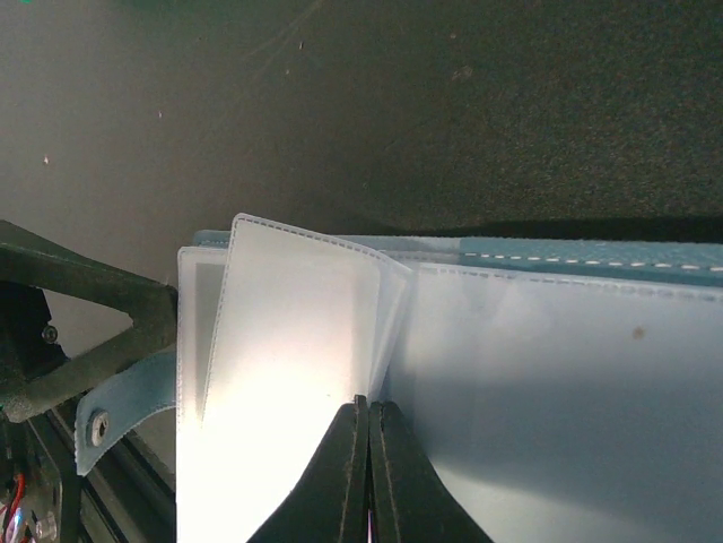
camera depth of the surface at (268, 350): 11cm.
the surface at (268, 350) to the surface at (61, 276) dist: 7cm.
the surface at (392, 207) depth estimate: 10cm.
